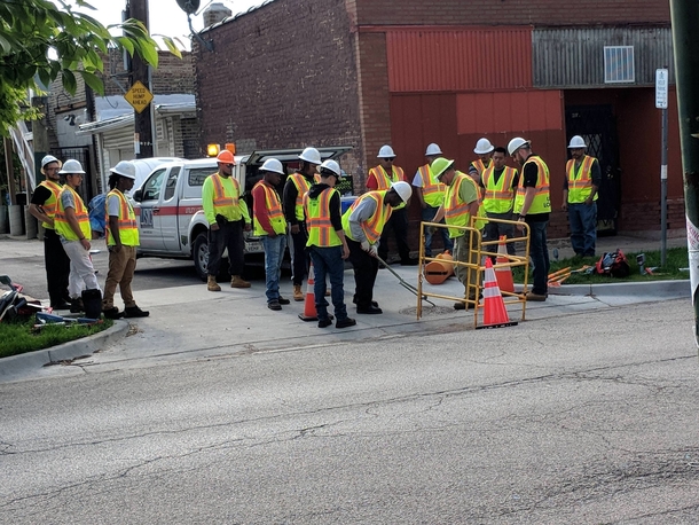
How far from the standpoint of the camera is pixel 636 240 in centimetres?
1925

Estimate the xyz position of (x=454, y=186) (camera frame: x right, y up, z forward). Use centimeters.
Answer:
(125, 91, 1217)

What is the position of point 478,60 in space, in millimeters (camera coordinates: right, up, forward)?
(2313, 3629, 18281)

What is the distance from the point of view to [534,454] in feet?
20.0

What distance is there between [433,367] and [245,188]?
6.76 m

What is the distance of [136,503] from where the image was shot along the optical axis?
555cm

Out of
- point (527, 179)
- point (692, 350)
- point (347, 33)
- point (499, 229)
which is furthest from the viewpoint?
point (347, 33)

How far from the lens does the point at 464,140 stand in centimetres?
1816

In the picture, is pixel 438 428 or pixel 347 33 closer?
pixel 438 428

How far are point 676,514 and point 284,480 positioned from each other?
7.00ft

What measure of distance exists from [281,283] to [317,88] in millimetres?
4779

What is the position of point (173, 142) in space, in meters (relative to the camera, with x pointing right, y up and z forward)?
(-4.72, 3.21, 27.33)

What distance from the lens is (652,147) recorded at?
19.7 meters

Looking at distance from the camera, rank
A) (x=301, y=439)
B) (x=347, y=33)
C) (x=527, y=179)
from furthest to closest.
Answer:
(x=347, y=33)
(x=527, y=179)
(x=301, y=439)

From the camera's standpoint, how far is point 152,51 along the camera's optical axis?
6863 mm

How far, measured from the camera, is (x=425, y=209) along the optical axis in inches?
662

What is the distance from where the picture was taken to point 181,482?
5883 mm

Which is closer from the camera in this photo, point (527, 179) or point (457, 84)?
point (527, 179)

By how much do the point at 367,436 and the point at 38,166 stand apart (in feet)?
78.2

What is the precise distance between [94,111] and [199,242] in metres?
15.1

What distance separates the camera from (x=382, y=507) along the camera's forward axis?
5.31m

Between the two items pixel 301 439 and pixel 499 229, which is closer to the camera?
pixel 301 439

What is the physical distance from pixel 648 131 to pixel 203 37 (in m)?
9.99
